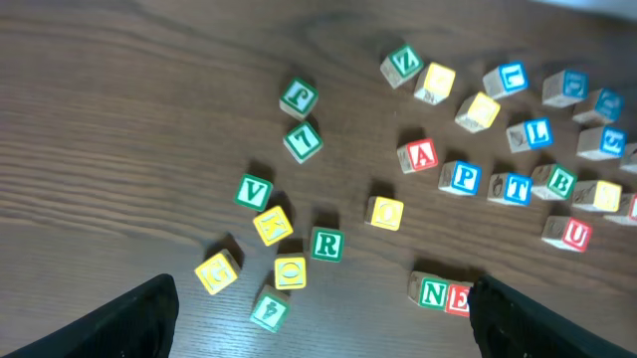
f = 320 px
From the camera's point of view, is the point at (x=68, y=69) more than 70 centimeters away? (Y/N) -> N
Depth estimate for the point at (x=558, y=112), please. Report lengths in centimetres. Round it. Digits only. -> 40
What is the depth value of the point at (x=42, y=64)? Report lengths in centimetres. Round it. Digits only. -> 33
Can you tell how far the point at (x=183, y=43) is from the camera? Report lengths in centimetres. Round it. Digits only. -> 35
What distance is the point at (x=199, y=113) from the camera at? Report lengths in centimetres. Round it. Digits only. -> 35
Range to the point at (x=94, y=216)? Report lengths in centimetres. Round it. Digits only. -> 33
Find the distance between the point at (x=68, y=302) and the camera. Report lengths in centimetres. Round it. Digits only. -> 32
